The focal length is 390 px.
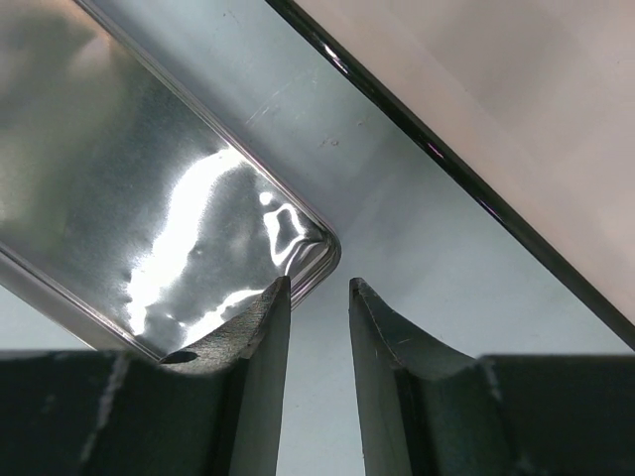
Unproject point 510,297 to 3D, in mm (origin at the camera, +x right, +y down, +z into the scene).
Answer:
(80, 24, 165)

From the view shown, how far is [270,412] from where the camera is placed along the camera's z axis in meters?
0.091

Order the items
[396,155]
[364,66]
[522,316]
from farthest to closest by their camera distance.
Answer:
[522,316] > [396,155] > [364,66]

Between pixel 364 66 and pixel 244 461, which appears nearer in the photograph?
pixel 244 461

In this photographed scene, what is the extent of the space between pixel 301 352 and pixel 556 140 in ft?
0.450

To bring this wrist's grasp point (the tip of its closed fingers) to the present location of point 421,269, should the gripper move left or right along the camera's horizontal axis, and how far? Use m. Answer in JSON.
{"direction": "right", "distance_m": 0.043}

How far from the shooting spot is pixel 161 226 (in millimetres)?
163

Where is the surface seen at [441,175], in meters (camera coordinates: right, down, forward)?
(0.045, -0.025, 0.148)

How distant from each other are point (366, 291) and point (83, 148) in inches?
4.89

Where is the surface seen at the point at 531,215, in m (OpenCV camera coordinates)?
(0.080, -0.009, 0.147)

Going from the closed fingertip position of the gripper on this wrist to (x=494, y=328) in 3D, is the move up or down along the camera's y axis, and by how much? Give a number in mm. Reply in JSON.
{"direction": "down", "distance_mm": 22}

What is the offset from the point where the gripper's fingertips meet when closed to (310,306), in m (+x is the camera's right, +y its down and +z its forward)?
(-0.004, 0.013, 0.025)

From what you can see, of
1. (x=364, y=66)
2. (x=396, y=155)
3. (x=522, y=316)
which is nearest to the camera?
(x=364, y=66)

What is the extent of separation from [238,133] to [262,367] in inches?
3.86

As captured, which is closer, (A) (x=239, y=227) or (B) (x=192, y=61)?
(B) (x=192, y=61)

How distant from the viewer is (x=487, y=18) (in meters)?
0.125

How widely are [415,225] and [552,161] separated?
0.054 metres

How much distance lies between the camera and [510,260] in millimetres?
159

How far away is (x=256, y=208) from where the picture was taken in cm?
15.7

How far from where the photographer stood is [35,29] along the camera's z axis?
0.137 metres

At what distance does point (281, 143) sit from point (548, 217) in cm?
10.6

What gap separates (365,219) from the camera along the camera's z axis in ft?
0.515

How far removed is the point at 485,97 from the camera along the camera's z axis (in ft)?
0.439

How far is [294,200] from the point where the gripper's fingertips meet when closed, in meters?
0.035

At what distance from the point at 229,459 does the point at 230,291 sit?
11.2 cm

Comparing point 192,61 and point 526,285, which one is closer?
point 192,61

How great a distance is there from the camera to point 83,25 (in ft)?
0.446
